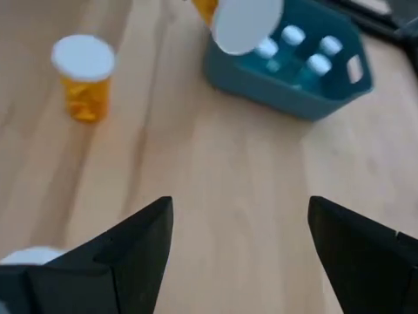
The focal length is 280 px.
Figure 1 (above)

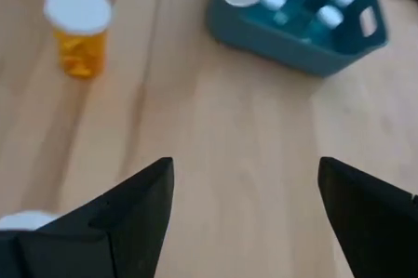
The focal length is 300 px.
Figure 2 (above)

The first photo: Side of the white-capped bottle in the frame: right.
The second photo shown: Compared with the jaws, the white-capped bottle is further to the right in the image.
